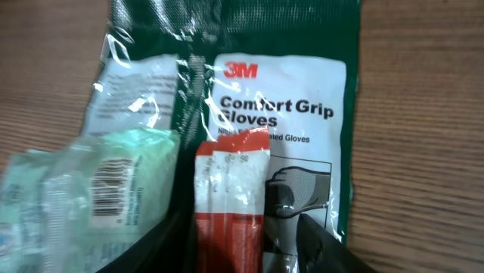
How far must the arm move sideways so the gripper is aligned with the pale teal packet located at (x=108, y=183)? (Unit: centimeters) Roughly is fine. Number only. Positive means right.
-5
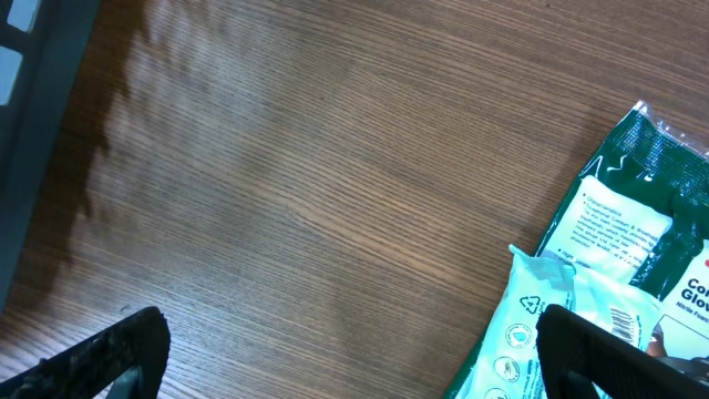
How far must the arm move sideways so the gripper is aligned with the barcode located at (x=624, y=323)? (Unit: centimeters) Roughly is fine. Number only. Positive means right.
+14
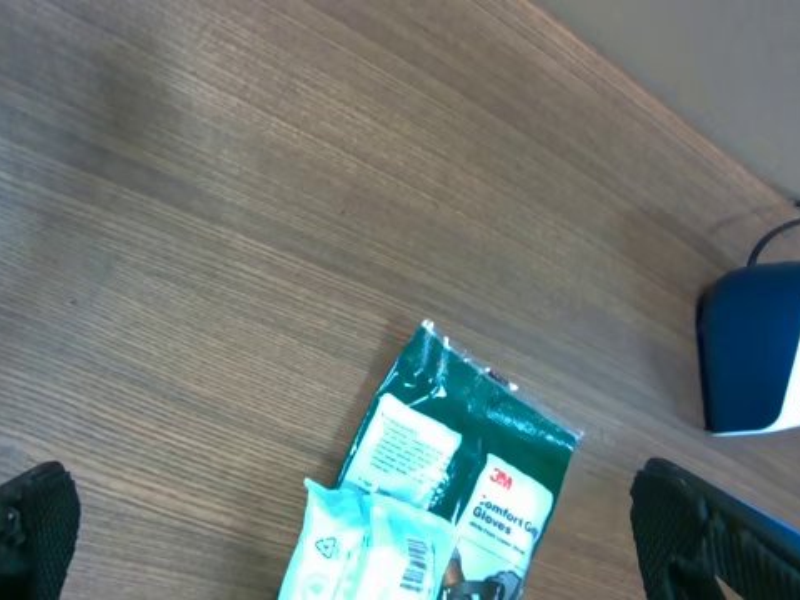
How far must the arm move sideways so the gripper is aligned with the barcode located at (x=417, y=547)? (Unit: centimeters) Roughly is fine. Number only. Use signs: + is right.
+3
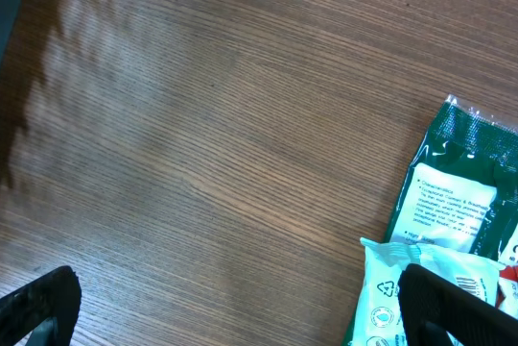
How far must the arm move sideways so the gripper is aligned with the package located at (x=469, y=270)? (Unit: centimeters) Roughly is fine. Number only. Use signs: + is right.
+14
